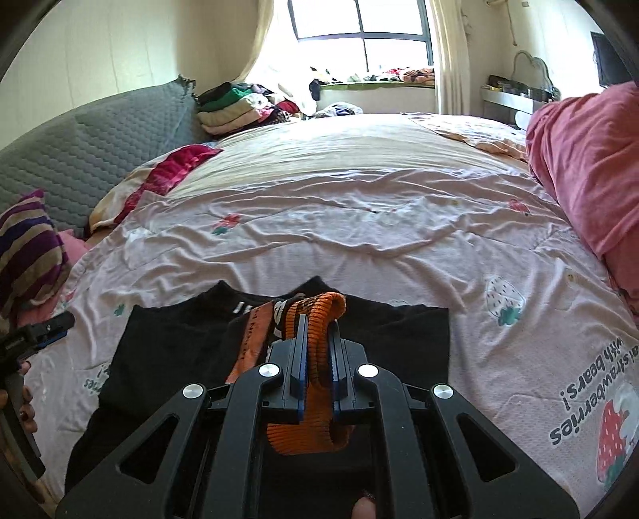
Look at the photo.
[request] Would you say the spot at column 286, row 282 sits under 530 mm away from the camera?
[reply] Yep.
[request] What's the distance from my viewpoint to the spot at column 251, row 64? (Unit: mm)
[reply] 1669 mm.
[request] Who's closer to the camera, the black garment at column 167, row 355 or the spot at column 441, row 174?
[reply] The black garment at column 167, row 355.
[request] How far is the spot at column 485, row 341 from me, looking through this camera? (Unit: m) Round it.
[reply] 0.20 m.
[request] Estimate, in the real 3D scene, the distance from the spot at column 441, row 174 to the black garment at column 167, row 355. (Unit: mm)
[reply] 590 mm.
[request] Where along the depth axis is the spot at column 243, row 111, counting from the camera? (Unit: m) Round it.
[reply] 1.48 m.
